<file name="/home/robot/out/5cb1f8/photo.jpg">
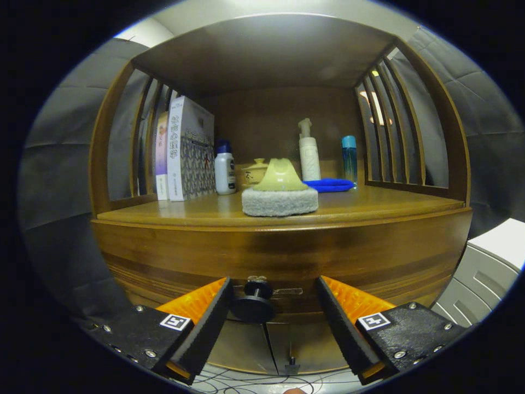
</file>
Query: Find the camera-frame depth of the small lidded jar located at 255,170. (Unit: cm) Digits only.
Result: 38.2
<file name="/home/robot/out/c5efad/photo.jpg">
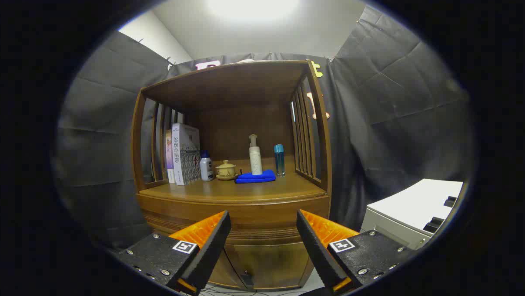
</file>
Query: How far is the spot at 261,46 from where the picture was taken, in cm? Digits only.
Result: 189.3
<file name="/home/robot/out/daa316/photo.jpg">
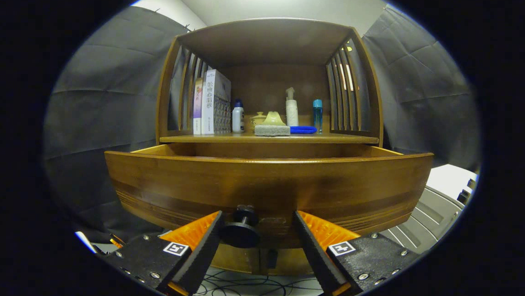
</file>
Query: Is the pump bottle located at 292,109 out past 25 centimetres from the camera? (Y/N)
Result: Y
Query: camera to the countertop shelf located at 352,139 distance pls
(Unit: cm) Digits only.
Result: 27.8
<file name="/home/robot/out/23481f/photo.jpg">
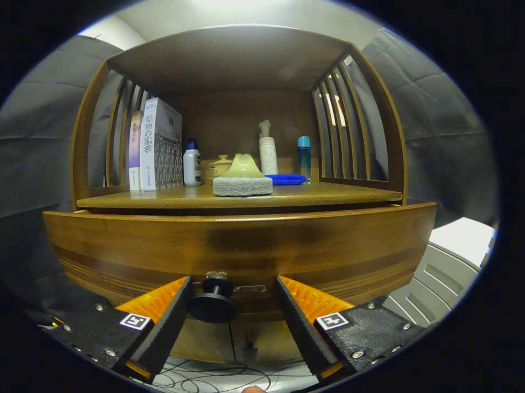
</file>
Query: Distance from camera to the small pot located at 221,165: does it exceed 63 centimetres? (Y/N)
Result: N
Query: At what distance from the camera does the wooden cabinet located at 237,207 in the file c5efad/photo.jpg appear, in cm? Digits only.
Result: 28.3
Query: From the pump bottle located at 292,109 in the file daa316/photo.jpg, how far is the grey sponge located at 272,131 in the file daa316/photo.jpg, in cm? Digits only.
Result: 28.9
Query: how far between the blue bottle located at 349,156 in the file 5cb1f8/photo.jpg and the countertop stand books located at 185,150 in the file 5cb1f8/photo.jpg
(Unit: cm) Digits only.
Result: 36.3
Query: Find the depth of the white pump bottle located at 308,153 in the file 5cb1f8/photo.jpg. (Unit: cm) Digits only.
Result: 40.2
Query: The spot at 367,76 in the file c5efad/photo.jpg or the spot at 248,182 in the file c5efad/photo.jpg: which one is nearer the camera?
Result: spot at 248,182 in the file c5efad/photo.jpg
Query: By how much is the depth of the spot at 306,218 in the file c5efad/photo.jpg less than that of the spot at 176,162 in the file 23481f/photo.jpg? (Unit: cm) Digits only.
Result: 32.2
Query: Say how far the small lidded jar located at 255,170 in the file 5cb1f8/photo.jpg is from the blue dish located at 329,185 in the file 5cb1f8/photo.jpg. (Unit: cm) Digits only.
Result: 15.9
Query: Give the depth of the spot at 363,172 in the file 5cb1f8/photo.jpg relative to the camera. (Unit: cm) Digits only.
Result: 46.5
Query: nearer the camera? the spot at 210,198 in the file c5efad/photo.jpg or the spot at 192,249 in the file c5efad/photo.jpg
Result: spot at 192,249 in the file c5efad/photo.jpg
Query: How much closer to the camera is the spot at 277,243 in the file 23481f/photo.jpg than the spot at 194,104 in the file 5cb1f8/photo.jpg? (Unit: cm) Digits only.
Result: 20.8
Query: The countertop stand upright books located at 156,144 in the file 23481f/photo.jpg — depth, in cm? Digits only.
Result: 32.5
